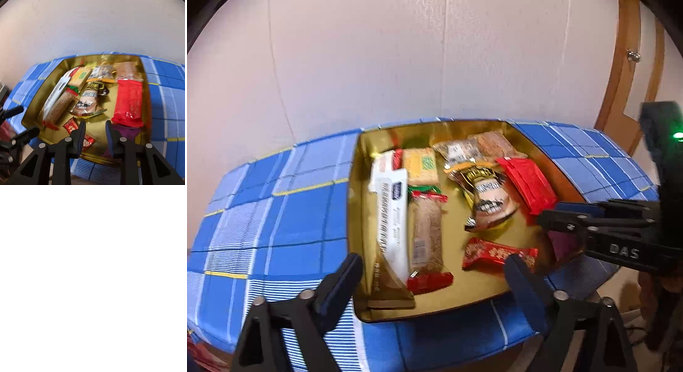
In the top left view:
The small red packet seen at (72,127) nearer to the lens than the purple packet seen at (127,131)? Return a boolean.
False

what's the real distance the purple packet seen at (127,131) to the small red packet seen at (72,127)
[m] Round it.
Approx. 0.10 meters

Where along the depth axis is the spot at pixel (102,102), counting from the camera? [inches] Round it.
Approx. 8 inches

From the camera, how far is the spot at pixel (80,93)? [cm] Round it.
Approx. 25 centimeters

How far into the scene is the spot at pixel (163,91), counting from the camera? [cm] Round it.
Approx. 19 centimeters

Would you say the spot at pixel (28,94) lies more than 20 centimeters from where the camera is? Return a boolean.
True

